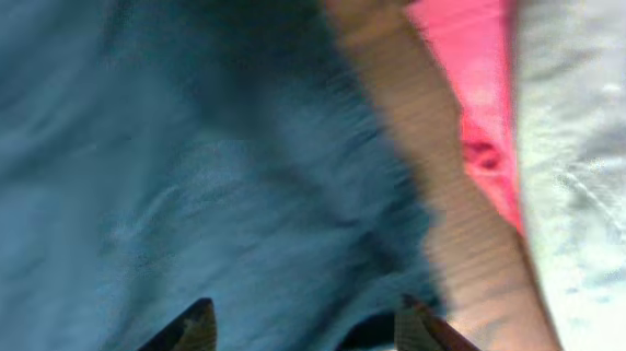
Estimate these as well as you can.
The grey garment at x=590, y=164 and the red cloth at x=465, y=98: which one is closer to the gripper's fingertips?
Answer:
red cloth
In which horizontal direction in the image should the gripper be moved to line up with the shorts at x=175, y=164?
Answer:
left
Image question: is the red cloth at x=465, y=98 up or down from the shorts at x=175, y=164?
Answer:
up
